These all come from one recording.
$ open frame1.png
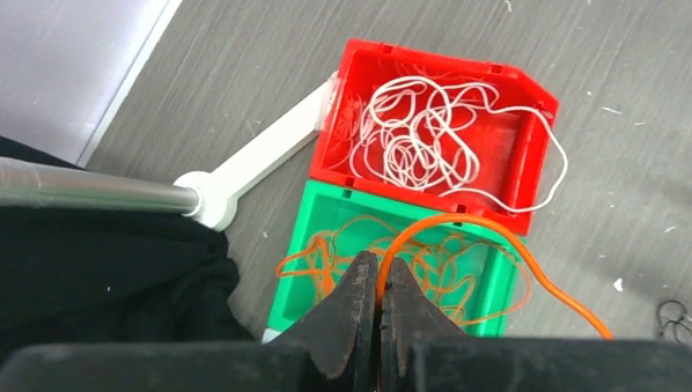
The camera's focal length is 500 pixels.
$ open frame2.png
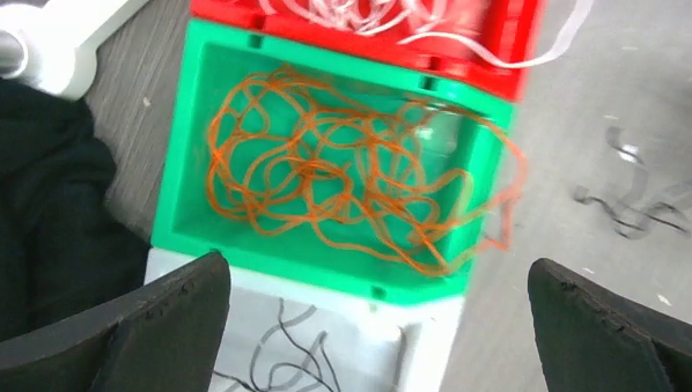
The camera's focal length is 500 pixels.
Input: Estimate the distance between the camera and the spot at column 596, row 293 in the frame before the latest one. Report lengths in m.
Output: around 0.411 meters
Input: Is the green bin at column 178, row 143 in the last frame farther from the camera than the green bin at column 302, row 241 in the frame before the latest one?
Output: no
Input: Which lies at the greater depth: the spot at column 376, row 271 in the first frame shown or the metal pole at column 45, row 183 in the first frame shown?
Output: the metal pole at column 45, row 183 in the first frame shown
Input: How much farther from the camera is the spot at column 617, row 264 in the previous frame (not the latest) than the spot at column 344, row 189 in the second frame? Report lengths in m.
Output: 0.081 meters
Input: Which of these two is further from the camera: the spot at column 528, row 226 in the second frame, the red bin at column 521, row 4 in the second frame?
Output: the spot at column 528, row 226 in the second frame
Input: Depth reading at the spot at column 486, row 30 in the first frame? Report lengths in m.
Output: around 0.463 meters
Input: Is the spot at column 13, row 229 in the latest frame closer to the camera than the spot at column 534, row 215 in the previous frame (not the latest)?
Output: yes
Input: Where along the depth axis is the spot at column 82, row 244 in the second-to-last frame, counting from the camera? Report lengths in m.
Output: around 0.349 meters
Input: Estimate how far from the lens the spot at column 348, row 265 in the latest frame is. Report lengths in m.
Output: around 0.280 meters
